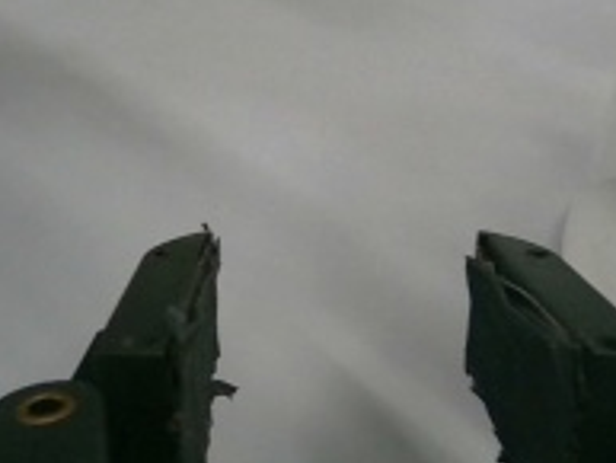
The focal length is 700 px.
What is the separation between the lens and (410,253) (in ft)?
0.529

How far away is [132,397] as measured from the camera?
0.234 ft

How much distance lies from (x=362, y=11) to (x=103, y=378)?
0.610 feet

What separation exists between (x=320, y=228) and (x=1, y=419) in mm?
109

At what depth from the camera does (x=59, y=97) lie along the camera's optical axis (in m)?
0.205

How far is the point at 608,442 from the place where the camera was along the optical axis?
0.070 metres

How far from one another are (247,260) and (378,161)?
4.6 cm

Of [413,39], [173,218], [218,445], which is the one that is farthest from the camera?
[413,39]

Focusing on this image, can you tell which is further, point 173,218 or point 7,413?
point 173,218

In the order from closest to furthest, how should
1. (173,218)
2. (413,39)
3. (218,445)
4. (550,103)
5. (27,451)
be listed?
1. (27,451)
2. (218,445)
3. (173,218)
4. (550,103)
5. (413,39)

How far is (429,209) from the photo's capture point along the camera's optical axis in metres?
0.171

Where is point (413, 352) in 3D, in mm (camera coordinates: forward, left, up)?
(144, -22, -25)

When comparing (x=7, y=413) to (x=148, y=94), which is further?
(x=148, y=94)

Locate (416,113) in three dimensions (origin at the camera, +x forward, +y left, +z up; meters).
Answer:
(0.195, -0.030, 0.033)

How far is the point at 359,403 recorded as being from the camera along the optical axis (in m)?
0.136

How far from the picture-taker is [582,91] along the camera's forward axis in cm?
19.9

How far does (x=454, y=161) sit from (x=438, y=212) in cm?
1.9

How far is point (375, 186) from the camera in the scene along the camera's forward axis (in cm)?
17.7

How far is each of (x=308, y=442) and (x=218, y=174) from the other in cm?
7.8

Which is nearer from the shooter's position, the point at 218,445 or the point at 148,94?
the point at 218,445

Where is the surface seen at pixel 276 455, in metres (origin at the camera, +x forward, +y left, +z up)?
(0.130, 0.006, -0.042)

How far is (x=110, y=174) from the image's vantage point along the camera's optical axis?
183 mm

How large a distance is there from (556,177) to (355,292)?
0.206 ft
